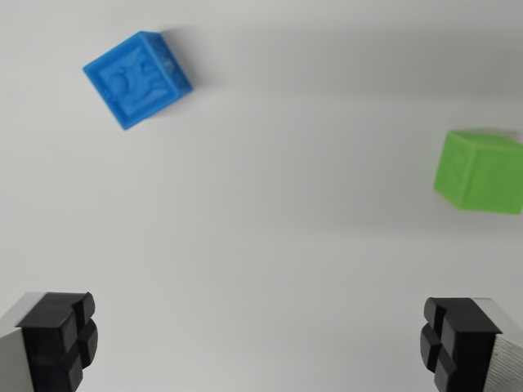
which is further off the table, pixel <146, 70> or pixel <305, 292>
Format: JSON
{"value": "pixel <146, 70>"}

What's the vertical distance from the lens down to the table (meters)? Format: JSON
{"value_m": 0.38}

